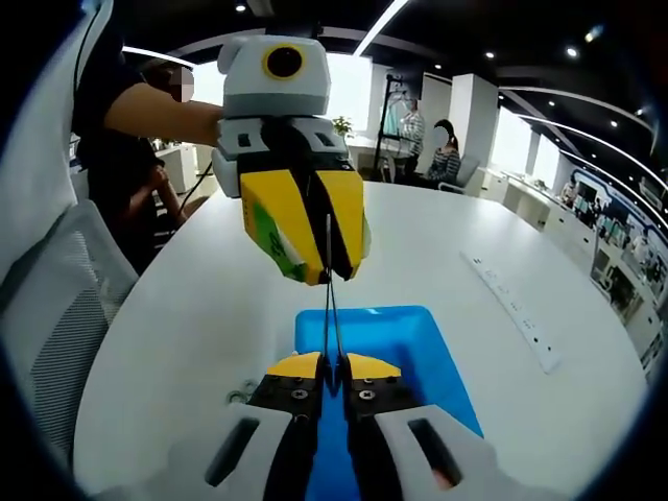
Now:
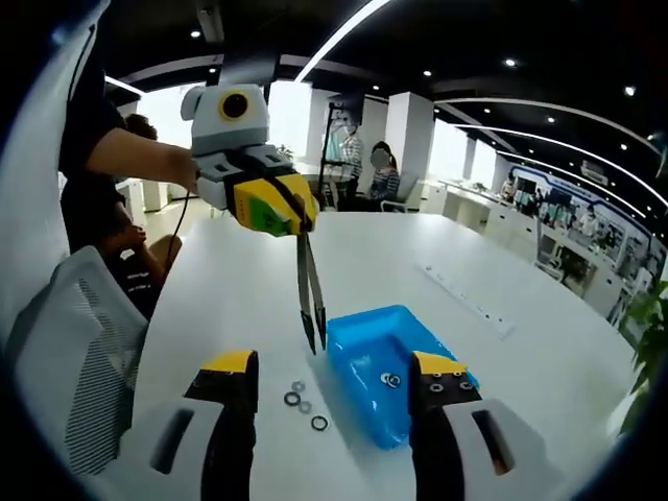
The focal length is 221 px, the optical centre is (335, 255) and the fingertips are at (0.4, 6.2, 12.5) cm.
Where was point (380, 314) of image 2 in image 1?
[397, 314]
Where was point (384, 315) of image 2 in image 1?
[401, 317]
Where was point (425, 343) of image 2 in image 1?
[441, 365]
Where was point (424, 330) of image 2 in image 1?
[443, 347]
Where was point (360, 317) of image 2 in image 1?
[373, 314]
